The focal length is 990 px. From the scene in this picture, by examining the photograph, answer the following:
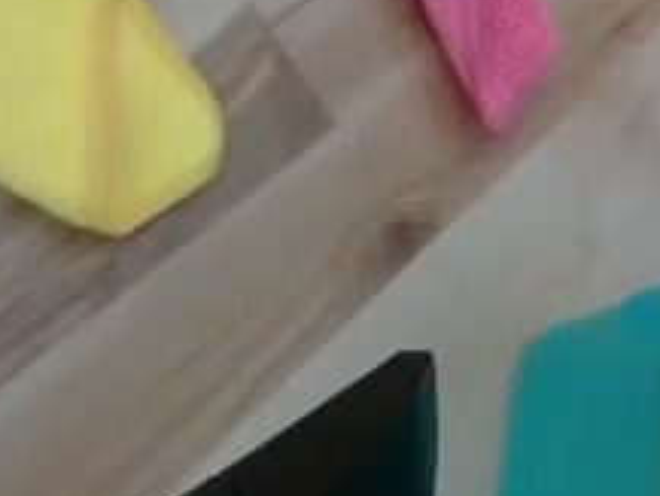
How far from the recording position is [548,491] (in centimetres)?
30.0

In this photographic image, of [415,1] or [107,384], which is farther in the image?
[415,1]

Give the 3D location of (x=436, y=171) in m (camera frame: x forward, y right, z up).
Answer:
(0.297, 0.033, 0.023)

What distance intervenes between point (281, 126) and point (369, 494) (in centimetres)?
20.3

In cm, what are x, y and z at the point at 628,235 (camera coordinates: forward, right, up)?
(33.1, 10.4, 0.4)

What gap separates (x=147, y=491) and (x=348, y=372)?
60 millimetres

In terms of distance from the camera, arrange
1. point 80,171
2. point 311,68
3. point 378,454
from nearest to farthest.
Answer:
point 378,454 < point 80,171 < point 311,68

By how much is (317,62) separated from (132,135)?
0.061 meters

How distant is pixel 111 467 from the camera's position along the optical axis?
0.244 metres

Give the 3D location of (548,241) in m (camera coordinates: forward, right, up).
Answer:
(0.313, 0.071, 0.002)

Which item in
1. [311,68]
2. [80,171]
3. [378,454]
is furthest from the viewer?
[311,68]

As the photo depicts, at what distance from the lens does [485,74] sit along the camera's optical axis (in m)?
0.297

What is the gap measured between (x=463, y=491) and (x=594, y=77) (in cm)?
14.7

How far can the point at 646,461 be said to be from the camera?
1.055 feet

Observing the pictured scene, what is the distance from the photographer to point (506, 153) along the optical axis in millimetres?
309

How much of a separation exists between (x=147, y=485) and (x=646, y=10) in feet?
0.775

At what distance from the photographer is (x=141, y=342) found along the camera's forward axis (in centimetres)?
25.1

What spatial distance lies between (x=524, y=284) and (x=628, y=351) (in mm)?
48

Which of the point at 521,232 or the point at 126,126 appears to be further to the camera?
the point at 521,232

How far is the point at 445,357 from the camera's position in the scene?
0.952 ft

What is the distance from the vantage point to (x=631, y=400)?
1.054 ft

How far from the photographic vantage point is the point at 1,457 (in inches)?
9.21
